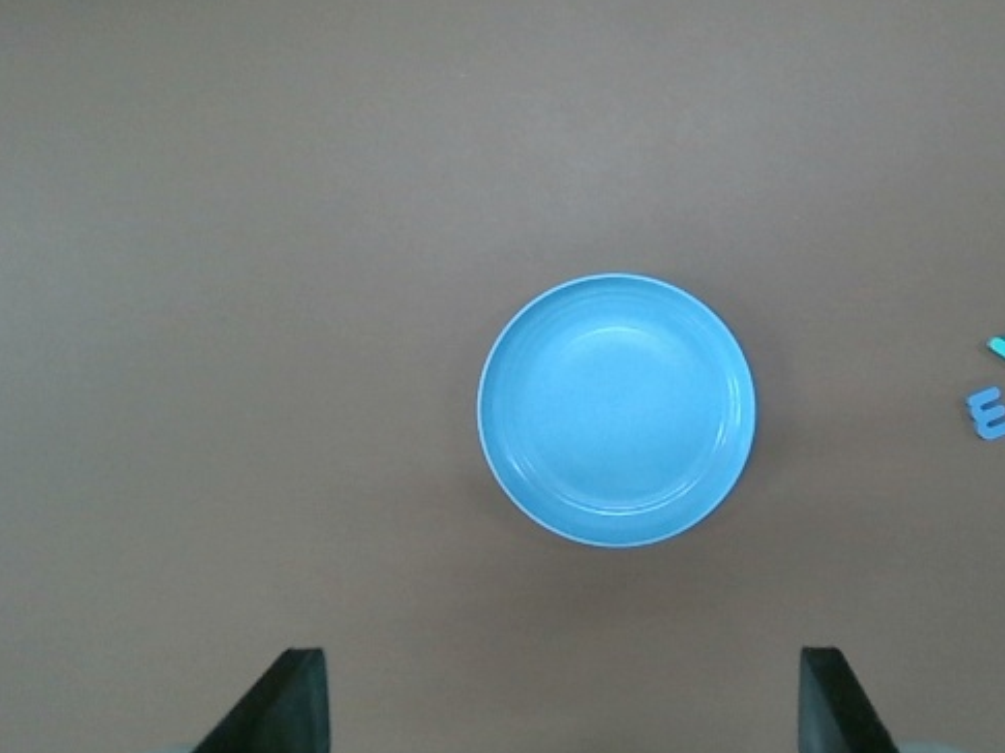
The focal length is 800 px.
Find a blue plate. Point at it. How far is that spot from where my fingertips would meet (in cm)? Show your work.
Where the fingertips would meet: at (566, 665), depth ≈ 16.4 cm
Blue plate: at (617, 400), depth ≈ 59.0 cm
Forward = object depth - fingertip depth = 59.0 - 16.4 = 42.6 cm
Right of the fingertips ≈ 1.1 cm
Down from the fingertips ≈ -3.5 cm
Straight-line distance = √(forward² + right² + down²) = √(42.6² + 1.1² + (-3.5)²) = 42.8 cm
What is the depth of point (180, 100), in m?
0.579
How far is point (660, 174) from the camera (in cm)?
57.7
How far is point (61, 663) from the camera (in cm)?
63.0
